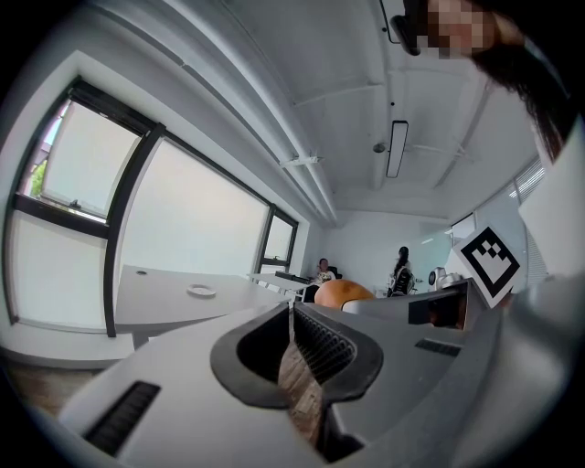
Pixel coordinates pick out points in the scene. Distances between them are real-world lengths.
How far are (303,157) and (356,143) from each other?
5.573 feet

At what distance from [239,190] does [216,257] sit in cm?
81.7

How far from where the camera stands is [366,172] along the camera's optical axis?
2852mm

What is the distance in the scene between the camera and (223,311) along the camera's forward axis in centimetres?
47.2

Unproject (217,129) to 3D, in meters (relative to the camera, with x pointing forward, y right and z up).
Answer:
(0.856, -0.603, 0.835)

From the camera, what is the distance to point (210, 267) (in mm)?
1332

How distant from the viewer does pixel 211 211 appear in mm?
1284

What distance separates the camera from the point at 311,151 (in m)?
1.194

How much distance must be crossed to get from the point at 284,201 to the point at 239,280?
1.194 meters

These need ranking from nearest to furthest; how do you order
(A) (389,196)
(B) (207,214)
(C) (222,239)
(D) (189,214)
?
(D) (189,214) → (B) (207,214) → (C) (222,239) → (A) (389,196)

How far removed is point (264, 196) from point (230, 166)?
2.273ft

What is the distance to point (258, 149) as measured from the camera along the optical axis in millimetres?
1241

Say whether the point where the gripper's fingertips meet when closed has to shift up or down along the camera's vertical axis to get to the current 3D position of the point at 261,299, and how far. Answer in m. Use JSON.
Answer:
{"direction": "down", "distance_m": 0.316}

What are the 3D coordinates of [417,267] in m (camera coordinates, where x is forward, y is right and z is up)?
(2.418, 2.755, -0.733)

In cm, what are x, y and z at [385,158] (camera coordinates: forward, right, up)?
(227.8, 185.6, 153.4)

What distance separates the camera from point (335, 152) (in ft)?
8.223

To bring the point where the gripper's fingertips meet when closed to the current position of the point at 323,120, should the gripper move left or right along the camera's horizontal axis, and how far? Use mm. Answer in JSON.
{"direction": "right", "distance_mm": 478}

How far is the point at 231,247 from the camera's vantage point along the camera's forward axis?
5.104ft

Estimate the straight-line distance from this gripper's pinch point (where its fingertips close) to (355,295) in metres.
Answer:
0.067

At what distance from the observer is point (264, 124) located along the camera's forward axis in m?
0.908

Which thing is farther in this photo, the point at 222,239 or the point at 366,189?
the point at 366,189

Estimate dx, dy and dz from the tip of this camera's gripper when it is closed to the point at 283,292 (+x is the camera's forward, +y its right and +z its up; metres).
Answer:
(1.101, -0.094, -0.477)

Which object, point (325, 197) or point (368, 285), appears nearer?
point (325, 197)

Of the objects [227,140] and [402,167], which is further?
[402,167]

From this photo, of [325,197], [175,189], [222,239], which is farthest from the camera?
[325,197]

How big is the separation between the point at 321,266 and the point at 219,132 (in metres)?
2.576

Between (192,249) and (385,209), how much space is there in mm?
3800
